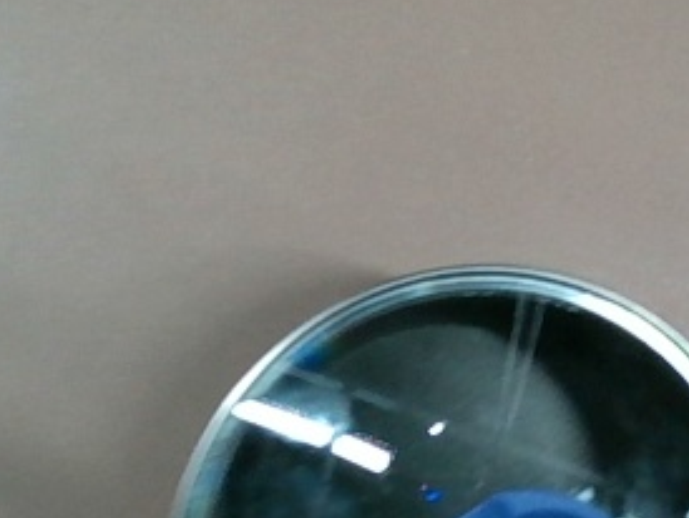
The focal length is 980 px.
how far the surface at (345, 230) from the surface at (315, 8)
Use centimetres.

about 8.0 cm

Tell me the distance between the camera and the surface at (345, 230). Use centimetres.

about 35.5 cm

How much is the distance from the surface at (426, 33) to the surface at (665, 96), in centimetres?

about 9.2 cm

How far off is the surface at (665, 96) from whoever took this picture, in centimetres?

about 35.8 cm

What distance separates the surface at (617, 142) from the camera, in centimetres?

about 35.7 cm

